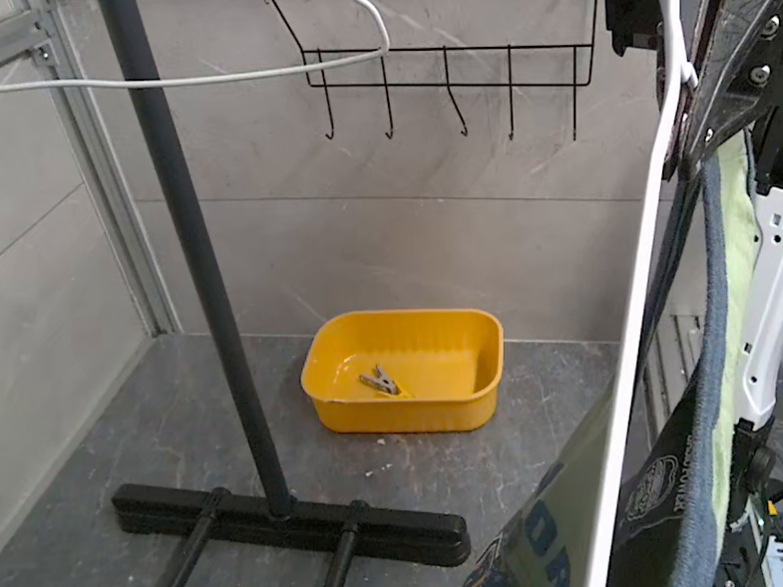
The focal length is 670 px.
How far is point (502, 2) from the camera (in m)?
0.756
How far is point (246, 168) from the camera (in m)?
0.906
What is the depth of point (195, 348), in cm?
98.0
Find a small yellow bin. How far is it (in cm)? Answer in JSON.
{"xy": [435, 350], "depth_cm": 92.9}
